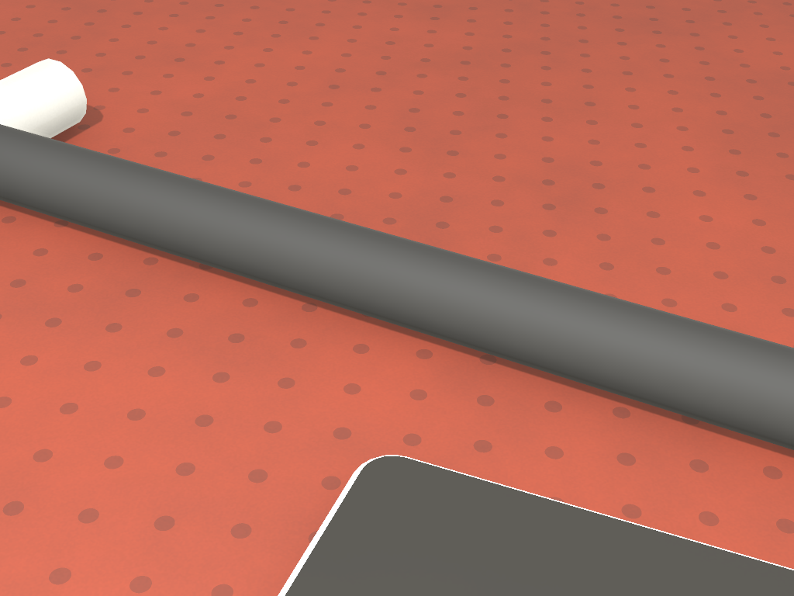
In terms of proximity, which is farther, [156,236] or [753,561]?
[156,236]

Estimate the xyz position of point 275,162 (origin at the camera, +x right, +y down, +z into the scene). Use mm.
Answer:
(-46, -51, 399)

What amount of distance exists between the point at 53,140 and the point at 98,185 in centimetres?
3.3

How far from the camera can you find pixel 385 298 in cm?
30.1

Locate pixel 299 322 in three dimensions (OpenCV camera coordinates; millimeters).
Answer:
(-29, 7, 316)

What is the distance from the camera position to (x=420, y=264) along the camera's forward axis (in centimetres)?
29.8

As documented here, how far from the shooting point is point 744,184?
0.394 metres

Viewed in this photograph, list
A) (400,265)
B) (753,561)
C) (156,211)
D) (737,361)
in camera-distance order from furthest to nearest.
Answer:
(156,211) → (400,265) → (737,361) → (753,561)

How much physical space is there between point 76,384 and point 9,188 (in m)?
0.095

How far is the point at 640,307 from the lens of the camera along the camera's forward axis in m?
0.282

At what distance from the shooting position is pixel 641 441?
10.87 inches

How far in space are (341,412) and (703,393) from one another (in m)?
0.093

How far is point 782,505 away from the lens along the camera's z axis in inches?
10.18

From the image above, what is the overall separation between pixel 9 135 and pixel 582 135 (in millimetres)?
215

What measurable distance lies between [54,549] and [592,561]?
12.1 centimetres

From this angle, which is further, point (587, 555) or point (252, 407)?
point (252, 407)

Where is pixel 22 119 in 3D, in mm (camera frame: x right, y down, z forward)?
(-135, -64, 383)

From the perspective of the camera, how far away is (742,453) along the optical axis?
0.273m

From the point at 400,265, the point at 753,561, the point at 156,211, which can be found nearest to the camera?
the point at 753,561

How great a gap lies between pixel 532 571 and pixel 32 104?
26.1 cm

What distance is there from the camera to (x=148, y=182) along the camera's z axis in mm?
333

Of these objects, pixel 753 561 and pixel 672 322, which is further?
pixel 672 322

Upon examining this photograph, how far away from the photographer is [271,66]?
18.71 inches
